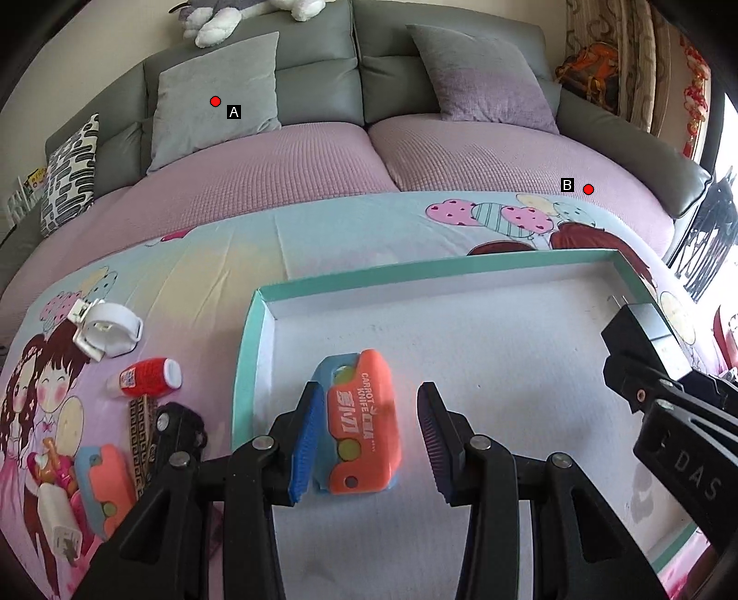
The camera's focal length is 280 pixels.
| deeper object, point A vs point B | point A |
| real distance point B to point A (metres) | 0.87 |
